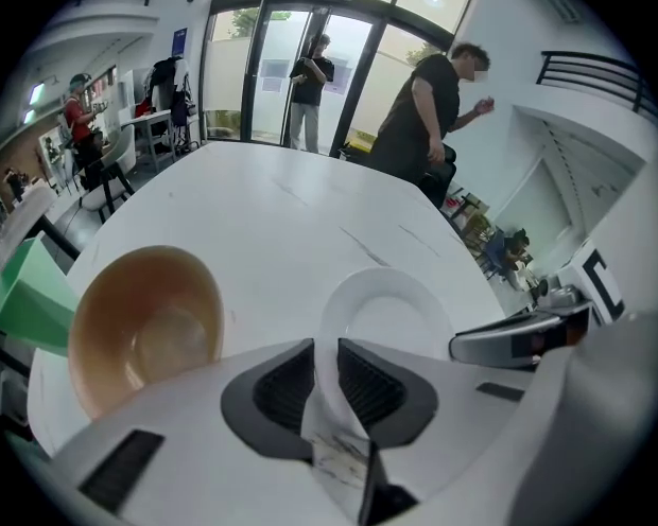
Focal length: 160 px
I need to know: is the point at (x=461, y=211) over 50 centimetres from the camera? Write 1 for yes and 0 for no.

1

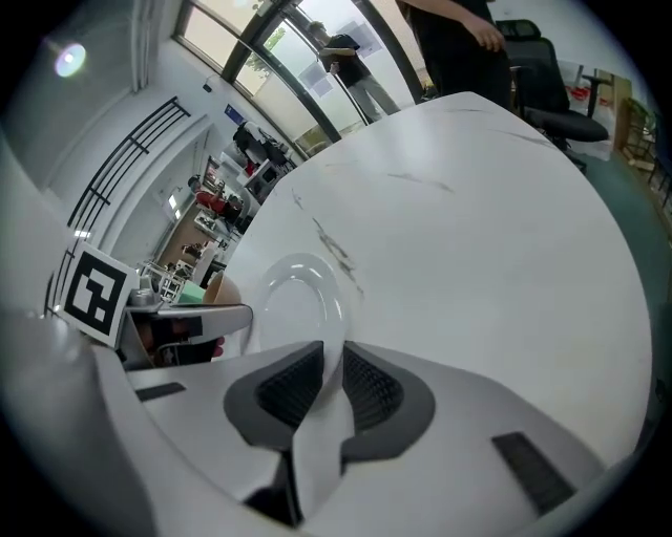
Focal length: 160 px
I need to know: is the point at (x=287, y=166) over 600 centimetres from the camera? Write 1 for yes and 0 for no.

0

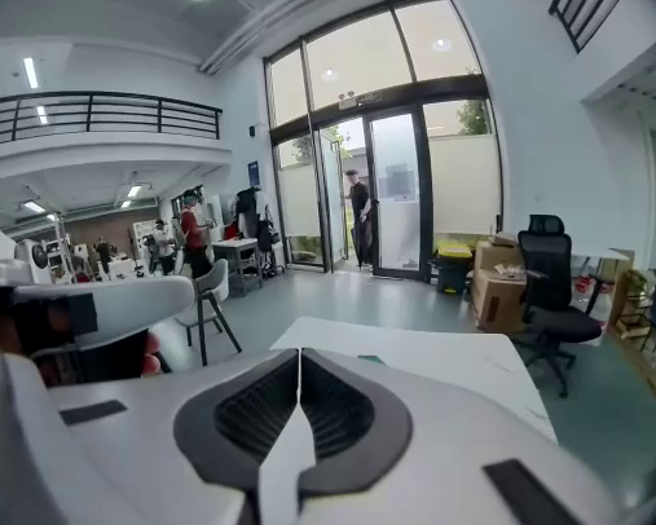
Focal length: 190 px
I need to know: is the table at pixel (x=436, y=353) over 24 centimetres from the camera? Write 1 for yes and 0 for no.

1

